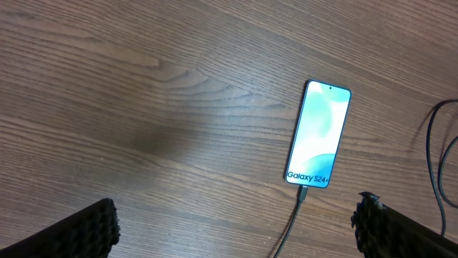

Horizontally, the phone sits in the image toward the right.
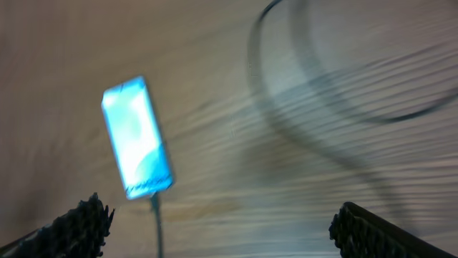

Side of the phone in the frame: left.
